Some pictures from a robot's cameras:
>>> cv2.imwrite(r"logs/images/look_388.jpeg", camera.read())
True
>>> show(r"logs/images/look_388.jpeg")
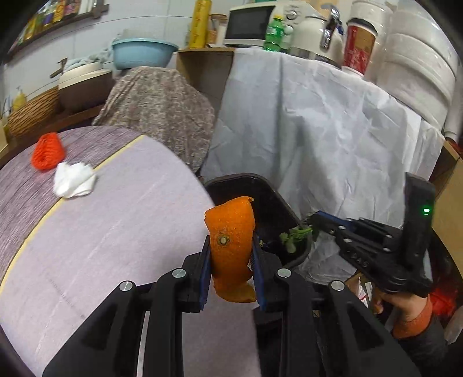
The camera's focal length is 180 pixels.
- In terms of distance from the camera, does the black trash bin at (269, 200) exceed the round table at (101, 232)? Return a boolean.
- True
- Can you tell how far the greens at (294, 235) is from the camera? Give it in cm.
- 21.9 centimetres
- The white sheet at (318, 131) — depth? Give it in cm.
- 37.5 centimetres
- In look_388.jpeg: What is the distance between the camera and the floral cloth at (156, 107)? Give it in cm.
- 64.0 centimetres
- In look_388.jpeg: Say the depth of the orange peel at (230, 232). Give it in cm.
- 10.2 centimetres
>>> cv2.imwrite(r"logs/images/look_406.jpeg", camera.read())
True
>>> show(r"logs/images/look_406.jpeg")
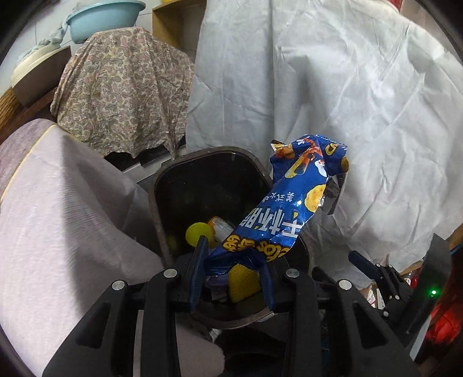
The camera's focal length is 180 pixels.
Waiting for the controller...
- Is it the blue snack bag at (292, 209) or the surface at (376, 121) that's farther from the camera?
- The surface at (376, 121)
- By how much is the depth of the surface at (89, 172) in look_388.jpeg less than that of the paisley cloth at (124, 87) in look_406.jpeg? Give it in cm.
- 25.9 centimetres
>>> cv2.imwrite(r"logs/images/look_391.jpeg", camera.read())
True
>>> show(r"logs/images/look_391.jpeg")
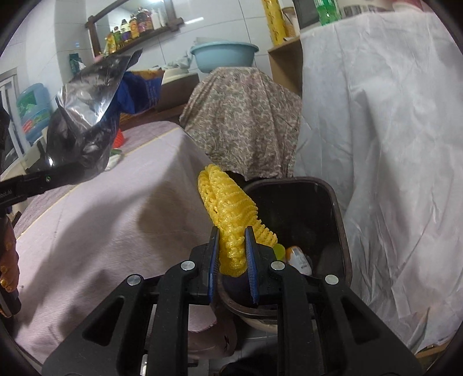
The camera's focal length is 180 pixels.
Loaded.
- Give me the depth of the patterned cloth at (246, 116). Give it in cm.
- 72.7 centimetres
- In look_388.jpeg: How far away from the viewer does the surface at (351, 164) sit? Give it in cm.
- 34.0 centimetres
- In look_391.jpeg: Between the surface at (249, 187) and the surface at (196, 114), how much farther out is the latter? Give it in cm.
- 33.5 centimetres
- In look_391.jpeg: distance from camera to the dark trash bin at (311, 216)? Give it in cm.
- 41.7 centimetres
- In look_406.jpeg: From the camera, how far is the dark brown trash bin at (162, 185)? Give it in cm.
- 31.4 centimetres
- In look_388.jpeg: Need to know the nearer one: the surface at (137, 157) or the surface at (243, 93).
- The surface at (137, 157)
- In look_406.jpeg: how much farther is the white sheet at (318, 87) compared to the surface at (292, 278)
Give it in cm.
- 12.3 centimetres
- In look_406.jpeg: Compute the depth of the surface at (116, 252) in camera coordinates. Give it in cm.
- 13.0 centimetres
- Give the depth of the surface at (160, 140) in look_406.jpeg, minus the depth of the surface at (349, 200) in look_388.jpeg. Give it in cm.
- 39.0 centimetres
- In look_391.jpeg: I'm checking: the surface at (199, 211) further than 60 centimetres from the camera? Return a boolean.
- False
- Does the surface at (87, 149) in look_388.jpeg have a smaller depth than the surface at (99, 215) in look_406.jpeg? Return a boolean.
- False
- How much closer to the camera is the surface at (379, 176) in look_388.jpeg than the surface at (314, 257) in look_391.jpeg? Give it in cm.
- 14.7 centimetres
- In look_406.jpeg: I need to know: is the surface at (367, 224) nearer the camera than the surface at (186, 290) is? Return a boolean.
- False
